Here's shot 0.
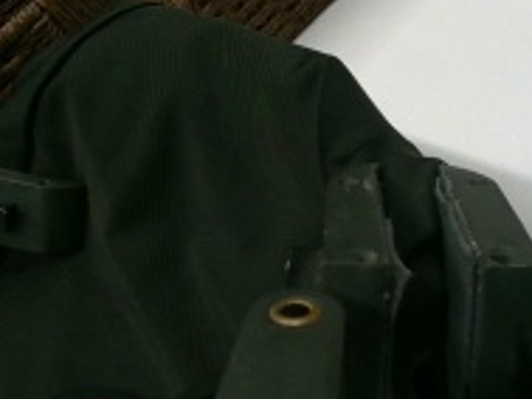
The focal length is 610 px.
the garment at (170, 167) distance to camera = 18.5 cm.
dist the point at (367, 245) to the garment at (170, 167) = 11.3 cm.
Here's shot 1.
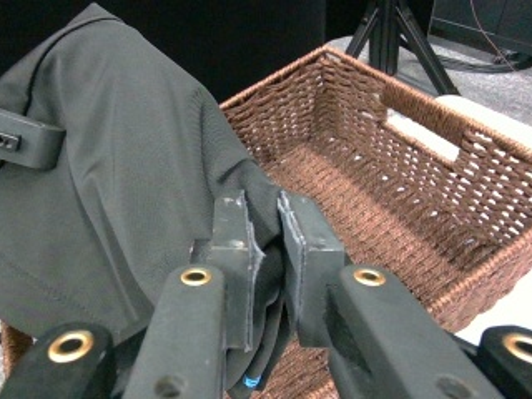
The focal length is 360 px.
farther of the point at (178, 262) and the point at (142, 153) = The point at (142, 153).
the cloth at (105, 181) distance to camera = 16.0 cm.
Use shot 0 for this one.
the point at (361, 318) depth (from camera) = 7.7 cm.
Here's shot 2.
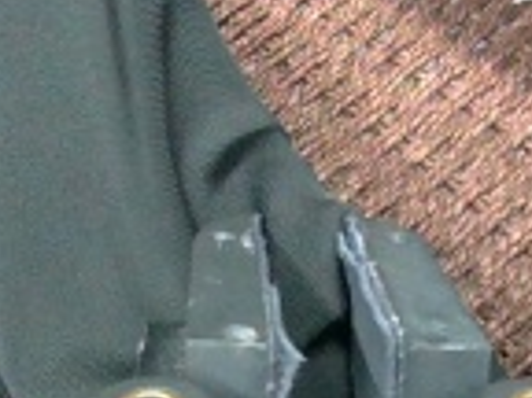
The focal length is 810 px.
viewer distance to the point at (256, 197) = 13.1 cm.
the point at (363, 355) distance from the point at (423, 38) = 20.5 cm.
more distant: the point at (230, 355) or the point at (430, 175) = The point at (430, 175).
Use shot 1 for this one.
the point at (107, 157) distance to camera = 16.0 cm.
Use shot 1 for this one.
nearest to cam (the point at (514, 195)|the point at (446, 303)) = The point at (446, 303).
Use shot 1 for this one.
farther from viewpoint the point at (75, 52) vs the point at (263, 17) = The point at (263, 17).
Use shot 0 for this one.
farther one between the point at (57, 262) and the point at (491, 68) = The point at (491, 68).
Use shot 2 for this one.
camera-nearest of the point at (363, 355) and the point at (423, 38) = The point at (363, 355).
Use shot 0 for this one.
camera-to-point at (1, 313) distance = 20.5 cm.
